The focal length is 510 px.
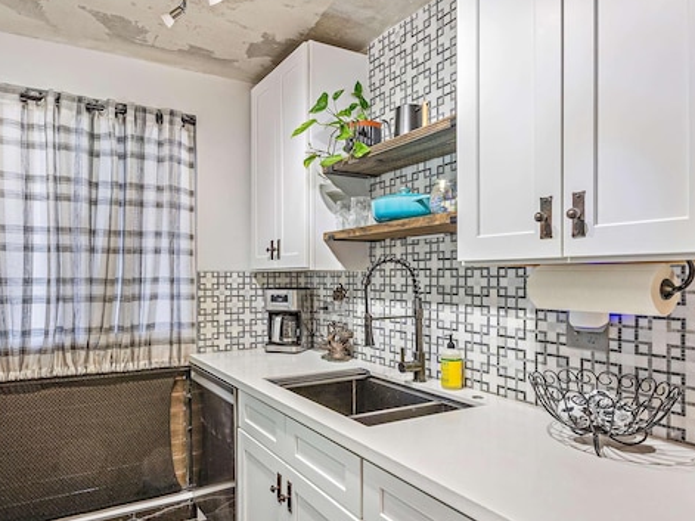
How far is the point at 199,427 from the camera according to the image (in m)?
2.61

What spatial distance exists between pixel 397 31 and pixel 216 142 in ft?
3.98

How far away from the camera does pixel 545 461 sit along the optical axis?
1.18 metres

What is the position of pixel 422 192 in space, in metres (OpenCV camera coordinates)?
(0.32, -0.28, 2.15)

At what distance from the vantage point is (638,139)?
1.05 m

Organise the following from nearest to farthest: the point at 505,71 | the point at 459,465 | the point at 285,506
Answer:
the point at 459,465 < the point at 505,71 < the point at 285,506

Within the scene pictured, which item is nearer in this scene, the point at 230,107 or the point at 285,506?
the point at 285,506

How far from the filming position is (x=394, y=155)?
2083 mm

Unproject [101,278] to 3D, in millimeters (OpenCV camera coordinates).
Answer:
(-1232, 89, 2526)

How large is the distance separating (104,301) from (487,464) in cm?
208

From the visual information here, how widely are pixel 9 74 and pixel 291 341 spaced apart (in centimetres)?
192

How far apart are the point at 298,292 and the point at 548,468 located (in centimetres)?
194

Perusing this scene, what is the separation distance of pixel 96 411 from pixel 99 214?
98 cm

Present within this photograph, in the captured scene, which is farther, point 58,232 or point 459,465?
point 58,232

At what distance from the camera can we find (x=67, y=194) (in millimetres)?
2472

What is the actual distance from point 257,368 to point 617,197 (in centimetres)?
172

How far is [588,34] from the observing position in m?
1.15

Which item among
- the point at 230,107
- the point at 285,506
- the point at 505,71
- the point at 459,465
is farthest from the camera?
the point at 230,107

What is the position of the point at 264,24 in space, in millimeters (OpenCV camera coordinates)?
(-381, -1085, 2358)

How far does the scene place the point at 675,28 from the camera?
39.2 inches

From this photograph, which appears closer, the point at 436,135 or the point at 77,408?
the point at 436,135

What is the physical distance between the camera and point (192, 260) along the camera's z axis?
109 inches

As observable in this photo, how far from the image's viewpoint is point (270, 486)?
6.00 ft
